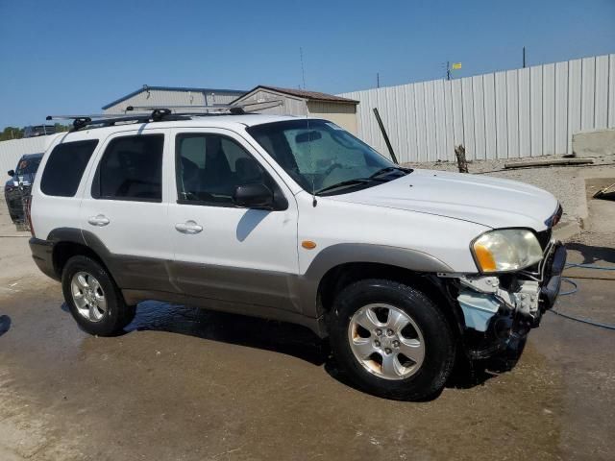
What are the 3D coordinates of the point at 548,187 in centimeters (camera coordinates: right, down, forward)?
(444, -79, 995)

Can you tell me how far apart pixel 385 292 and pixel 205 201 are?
163 cm

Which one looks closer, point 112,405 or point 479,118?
point 112,405

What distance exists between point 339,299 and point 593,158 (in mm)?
11339

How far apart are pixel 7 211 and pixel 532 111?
54.7 ft

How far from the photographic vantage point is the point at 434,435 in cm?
319

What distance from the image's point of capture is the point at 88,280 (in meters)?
5.29

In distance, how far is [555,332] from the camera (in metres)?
4.45

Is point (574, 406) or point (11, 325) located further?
point (11, 325)

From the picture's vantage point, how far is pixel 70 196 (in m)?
5.15

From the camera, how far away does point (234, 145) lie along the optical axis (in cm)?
414

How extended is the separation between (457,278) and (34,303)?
583 centimetres

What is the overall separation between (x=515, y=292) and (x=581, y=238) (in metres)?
4.35

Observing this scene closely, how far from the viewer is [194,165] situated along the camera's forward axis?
4.34 metres

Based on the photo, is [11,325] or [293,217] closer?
[293,217]

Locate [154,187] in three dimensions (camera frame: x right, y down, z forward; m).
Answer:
(-1.28, -0.36, 4.52)

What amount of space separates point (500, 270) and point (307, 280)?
1.28 m

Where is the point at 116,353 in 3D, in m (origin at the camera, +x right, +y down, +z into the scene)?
(-1.76, 1.14, 4.98)

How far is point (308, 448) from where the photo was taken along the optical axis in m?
3.19

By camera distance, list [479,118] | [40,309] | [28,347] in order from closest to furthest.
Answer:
[28,347] → [40,309] → [479,118]

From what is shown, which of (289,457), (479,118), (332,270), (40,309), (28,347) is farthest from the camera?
(479,118)

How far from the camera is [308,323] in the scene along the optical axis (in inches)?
154

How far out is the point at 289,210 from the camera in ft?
12.3
